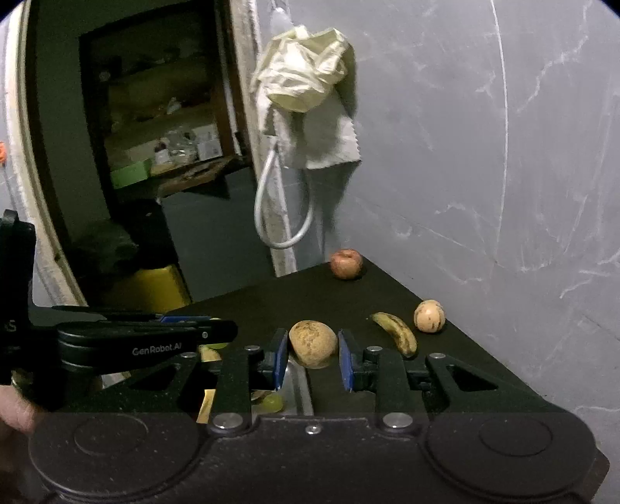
Query: Does the metal tray at x=297, y=382 or the brown speckled fruit at x=312, y=343 sit farther from the camera?
Result: The metal tray
Query: Does the yellow container at x=149, y=287 or the surface at x=437, y=102 sit farther from the camera?
Result: The yellow container at x=149, y=287
Query: Does the surface at x=144, y=303 or the surface at x=392, y=85 sit farther from the camera?
Result: The surface at x=144, y=303
